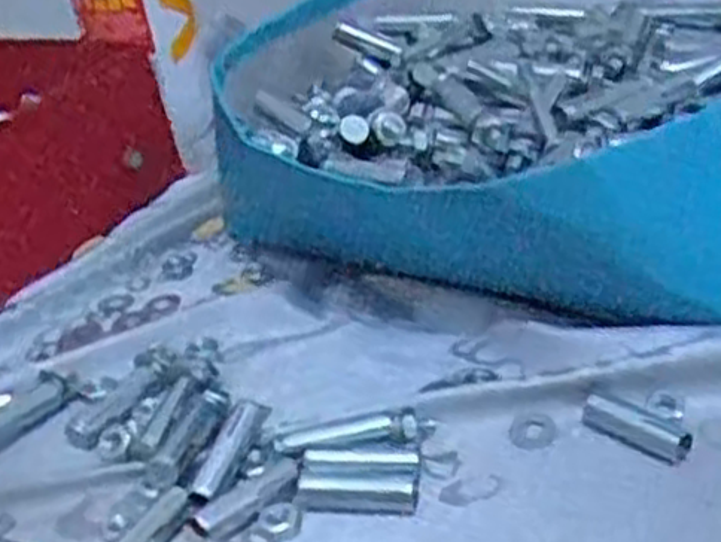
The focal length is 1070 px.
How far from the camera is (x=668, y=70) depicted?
436 mm

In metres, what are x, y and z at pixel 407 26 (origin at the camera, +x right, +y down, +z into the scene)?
(0.024, -0.122, 0.536)

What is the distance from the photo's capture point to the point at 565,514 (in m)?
0.340

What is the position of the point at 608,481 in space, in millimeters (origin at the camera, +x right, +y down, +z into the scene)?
(82, 70, 347)

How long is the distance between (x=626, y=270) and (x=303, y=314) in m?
0.141

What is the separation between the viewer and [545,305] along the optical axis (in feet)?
1.432

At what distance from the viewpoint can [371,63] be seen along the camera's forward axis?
53.0 cm

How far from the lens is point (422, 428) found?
376 mm

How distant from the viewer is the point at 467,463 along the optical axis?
36.4 centimetres

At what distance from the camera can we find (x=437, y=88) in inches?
17.36

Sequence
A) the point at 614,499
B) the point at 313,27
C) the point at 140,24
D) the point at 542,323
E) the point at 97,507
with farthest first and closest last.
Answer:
the point at 140,24, the point at 313,27, the point at 542,323, the point at 97,507, the point at 614,499

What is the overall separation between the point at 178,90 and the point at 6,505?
0.307m

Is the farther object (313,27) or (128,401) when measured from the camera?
(313,27)

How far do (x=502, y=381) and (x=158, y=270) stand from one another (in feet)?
0.684

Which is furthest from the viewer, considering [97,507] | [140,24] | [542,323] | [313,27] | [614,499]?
[140,24]

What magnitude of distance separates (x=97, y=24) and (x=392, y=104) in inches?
9.96

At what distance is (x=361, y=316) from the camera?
46.3 cm

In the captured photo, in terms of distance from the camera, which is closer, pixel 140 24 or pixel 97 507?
pixel 97 507

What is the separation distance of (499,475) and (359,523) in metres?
0.050

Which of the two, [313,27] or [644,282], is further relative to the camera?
[313,27]

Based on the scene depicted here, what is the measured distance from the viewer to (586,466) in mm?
354

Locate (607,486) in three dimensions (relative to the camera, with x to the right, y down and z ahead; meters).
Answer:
(0.082, 0.071, 0.346)

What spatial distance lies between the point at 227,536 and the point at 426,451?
7.2cm
